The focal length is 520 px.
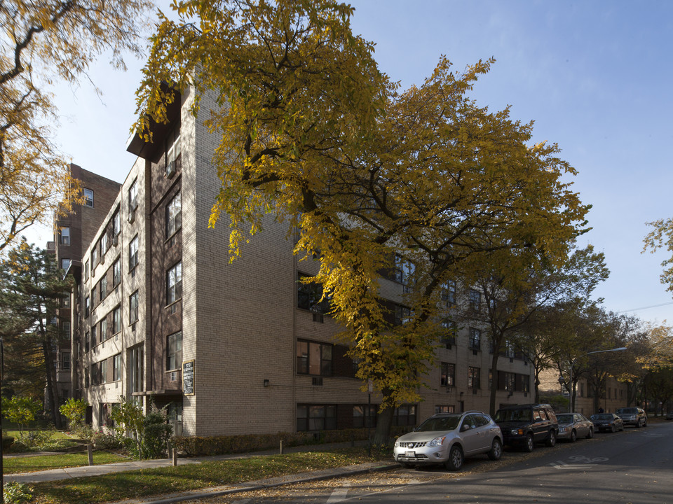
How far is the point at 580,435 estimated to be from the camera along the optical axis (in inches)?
934

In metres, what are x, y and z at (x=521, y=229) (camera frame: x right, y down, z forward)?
(5.38, -0.64, 14.96)

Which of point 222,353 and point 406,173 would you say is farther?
point 222,353

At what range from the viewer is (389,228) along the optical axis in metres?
16.4

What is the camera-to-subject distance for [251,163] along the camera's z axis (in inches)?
537

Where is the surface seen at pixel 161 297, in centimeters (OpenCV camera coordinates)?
(-742, 195, 2188)

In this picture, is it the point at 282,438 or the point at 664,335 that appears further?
the point at 664,335

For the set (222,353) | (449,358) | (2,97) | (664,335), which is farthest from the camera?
(664,335)

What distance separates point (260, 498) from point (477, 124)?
37.6 ft

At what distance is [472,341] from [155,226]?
23431 millimetres

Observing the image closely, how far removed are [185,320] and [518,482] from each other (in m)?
12.3

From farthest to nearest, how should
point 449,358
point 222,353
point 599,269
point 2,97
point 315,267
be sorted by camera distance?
1. point 449,358
2. point 599,269
3. point 315,267
4. point 222,353
5. point 2,97

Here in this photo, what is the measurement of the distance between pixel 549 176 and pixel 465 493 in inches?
359

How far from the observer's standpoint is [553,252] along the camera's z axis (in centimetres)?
1497

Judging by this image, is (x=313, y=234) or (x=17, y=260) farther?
(x=17, y=260)

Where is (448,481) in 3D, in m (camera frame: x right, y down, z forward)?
(2.54, 5.22, 11.70)

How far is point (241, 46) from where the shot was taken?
36.8 feet

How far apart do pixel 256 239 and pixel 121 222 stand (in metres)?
12.2

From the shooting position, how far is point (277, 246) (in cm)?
2136

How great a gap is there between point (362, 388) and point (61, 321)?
45173 millimetres

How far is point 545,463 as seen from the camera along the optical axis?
1492 cm

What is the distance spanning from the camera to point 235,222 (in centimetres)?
1398

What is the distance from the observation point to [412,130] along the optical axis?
593 inches
